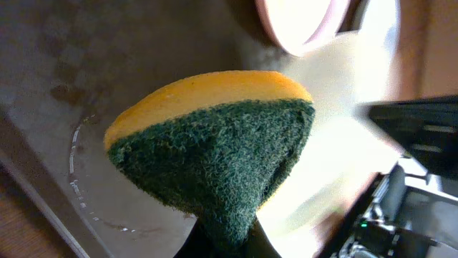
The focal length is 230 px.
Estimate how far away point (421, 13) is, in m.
0.63
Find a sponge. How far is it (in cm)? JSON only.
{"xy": [204, 144], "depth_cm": 6.5}
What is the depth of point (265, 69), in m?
0.28
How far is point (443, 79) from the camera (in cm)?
74.3
